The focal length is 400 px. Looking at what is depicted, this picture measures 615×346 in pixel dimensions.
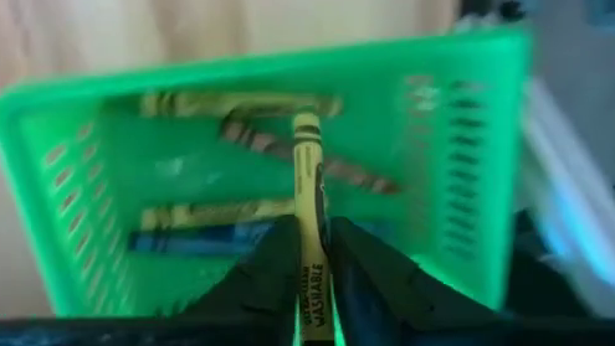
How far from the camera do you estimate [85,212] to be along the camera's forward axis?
0.426ft

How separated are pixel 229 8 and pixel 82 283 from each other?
0.112 meters

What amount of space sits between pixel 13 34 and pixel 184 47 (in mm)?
58

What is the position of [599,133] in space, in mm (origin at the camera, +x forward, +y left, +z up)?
(260, -180, 25)

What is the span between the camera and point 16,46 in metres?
0.131

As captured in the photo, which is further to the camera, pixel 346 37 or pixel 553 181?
pixel 346 37

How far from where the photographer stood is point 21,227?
0.494 ft

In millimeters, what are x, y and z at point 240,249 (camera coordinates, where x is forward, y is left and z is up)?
(158, 27, -30)

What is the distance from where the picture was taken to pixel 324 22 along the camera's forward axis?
6.71 inches

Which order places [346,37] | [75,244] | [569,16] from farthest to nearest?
1. [569,16]
2. [346,37]
3. [75,244]

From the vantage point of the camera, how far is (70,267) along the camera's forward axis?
117 millimetres

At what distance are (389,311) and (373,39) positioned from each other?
5.56 inches

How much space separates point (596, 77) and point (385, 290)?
24.3cm

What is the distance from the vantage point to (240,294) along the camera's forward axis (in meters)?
0.064

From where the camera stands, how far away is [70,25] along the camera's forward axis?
13.5cm

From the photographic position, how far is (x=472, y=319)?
0.060m

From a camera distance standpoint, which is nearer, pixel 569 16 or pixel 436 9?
pixel 436 9
